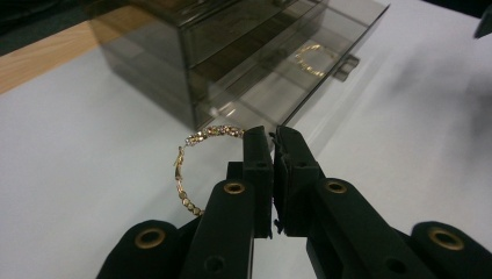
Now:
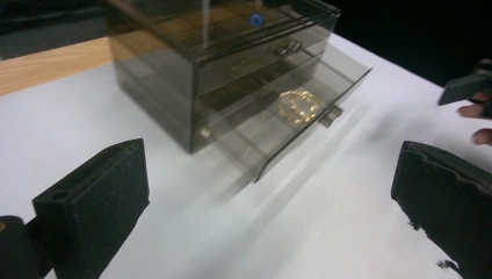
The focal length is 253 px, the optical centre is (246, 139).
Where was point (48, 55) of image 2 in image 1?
[34, 48]
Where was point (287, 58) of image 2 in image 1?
[287, 9]
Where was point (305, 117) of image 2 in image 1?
[317, 74]
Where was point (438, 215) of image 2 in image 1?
on the gripper
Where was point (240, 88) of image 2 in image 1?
[239, 52]
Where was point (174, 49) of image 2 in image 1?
[154, 15]
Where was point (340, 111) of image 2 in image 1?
[356, 60]
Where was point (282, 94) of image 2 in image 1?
[289, 52]
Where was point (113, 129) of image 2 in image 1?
[111, 117]
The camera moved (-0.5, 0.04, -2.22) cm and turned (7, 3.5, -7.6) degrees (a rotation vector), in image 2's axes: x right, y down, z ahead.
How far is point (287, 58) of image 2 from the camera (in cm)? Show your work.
Match in image 1: (287, 9)
Lens distortion: small
Corrected for the turn = (287, 9) rotated by (-7, -3.5, 7.6) degrees = (283, 52)
Shift in y = 52 - 58 = -6 px, too small to triangulate
Estimated depth ≈ 27.5 cm
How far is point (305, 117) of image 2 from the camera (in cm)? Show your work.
Match in image 1: (317, 74)
Lens distortion: small
Corrected for the turn = (317, 74) rotated by (-7, -3.5, 7.6) degrees = (305, 115)
Shift in y = 115 - 117 = -2 px, too small to triangulate
Estimated depth ≈ 32.4 cm
